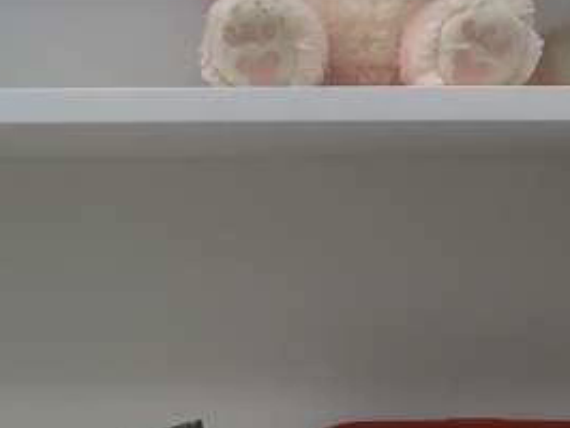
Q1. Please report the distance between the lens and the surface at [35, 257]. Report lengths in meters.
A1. 0.699 meters

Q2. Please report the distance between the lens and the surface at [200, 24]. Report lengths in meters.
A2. 0.684 meters

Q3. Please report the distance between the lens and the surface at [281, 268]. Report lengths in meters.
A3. 0.678 meters

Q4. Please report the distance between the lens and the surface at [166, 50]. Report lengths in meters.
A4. 0.687 meters

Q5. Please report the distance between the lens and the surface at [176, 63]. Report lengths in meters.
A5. 0.686 meters

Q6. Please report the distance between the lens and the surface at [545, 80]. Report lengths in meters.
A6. 0.590 meters

